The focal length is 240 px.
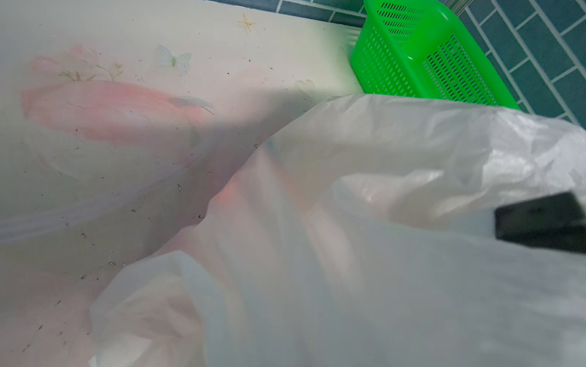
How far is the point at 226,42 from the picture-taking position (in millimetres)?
372

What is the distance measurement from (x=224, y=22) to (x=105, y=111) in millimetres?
223

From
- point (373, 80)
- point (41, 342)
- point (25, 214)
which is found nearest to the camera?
point (41, 342)

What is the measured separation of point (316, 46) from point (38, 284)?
0.479m

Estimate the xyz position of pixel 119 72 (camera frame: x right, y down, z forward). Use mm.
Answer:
(-206, -122, 286)

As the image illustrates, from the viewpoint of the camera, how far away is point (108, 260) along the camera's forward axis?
0.211 meters

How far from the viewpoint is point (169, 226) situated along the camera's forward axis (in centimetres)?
24.2

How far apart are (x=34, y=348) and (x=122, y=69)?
26.9 cm

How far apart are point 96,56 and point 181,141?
0.134 metres

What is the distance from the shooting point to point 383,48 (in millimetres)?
390

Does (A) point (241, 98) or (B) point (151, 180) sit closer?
(B) point (151, 180)

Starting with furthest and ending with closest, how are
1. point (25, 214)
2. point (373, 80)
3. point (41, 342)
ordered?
point (373, 80)
point (25, 214)
point (41, 342)

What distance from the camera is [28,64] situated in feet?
0.817

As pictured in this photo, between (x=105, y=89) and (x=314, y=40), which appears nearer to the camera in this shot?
(x=105, y=89)

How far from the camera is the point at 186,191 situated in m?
0.263

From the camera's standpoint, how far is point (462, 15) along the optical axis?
0.617 metres

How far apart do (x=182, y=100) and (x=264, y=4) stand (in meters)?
0.268

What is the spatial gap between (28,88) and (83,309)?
21.3 centimetres

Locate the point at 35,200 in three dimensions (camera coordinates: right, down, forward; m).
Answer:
(-0.229, 0.014, 0.207)

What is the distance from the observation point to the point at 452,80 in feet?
1.726

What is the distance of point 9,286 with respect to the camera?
7.06 inches

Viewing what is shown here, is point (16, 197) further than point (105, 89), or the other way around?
point (105, 89)

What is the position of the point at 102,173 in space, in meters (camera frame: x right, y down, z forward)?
(-0.191, -0.009, 0.237)
